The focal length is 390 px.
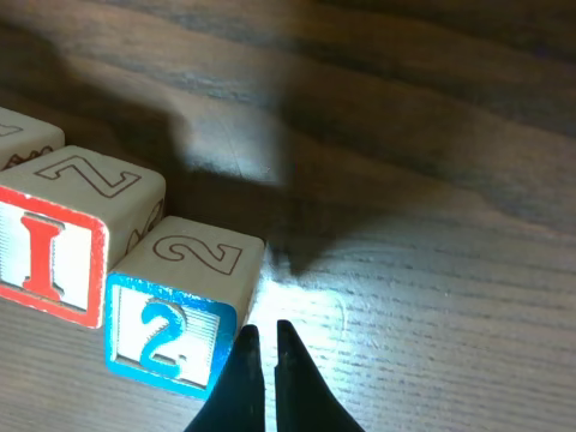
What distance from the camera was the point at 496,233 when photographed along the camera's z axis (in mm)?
97

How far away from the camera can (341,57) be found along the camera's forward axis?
8.5cm

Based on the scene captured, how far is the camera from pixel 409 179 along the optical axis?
0.094 m

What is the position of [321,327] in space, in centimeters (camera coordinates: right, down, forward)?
(0.9, 3.2, 11.5)

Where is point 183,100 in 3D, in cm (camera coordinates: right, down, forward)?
(-2.6, -2.8, 9.3)

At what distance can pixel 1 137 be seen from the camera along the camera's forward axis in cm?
8.3

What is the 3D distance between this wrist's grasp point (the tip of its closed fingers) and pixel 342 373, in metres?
0.039

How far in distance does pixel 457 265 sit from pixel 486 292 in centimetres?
1.1

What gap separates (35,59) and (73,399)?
123 millimetres

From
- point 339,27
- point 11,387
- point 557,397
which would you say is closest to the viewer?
point 339,27

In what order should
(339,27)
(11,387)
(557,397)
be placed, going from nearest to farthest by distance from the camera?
(339,27) → (557,397) → (11,387)

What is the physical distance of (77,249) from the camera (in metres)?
0.077

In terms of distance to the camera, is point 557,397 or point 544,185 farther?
point 557,397

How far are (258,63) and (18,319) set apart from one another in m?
0.122

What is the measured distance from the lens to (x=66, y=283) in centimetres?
8.1

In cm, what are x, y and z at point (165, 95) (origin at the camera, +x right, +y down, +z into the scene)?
(-3.0, -2.9, 9.3)

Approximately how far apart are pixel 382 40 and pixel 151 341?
8.2 centimetres

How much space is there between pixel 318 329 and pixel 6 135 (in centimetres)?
9.6

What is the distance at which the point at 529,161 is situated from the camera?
9.0cm

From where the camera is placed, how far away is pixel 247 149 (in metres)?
0.096

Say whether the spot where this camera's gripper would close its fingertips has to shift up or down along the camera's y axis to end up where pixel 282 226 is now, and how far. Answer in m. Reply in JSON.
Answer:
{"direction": "up", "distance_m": 0.032}

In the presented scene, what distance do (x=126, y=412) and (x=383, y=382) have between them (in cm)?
9.6

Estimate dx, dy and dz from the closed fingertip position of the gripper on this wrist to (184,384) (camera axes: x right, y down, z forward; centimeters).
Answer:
(-1.6, 0.4, -0.7)

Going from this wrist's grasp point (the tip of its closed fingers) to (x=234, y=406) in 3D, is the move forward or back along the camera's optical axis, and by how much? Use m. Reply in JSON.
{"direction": "back", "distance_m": 0.035}

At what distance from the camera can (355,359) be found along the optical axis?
0.388 feet

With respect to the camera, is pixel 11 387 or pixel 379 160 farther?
pixel 11 387

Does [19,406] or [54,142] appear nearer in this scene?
[54,142]
